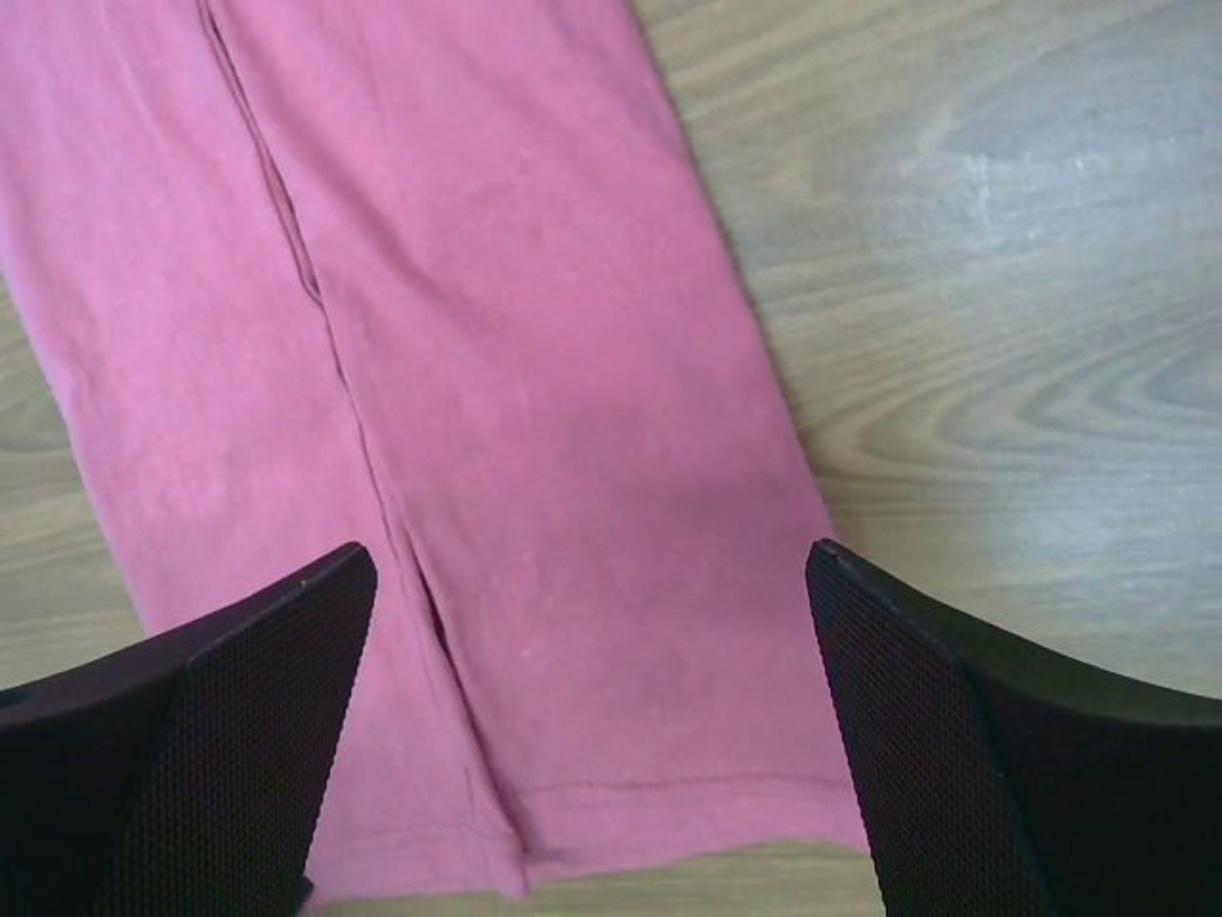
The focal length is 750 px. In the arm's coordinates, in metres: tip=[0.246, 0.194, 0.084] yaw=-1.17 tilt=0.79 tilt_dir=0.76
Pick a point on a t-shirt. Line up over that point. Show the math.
T-shirt: at (516, 381)
Where the gripper would land: (678, 496)
Error right in the picture ≈ -0.050 m
Error up in the picture ≈ 0.033 m
Picture right, in the arm's axes = (cos(yaw), sin(yaw)) = (cos(-1.17), sin(-1.17)) = (0.390, -0.921)
Picture up, in the arm's axes = (-sin(yaw), cos(yaw)) = (0.921, 0.390)
Move = error right × picture right + error up × picture up = -0.050 × (0.390, -0.921) + 0.033 × (0.921, 0.390) = (0.011, 0.059) m
Target = tip + move = (0.246, 0.194) + (0.011, 0.059) = (0.257, 0.253) m
Distance to move = √(0.011² + 0.059²) = 0.060 m
Already lined up (within 0.02 m)? 0.060 ≥ 0.02, so no
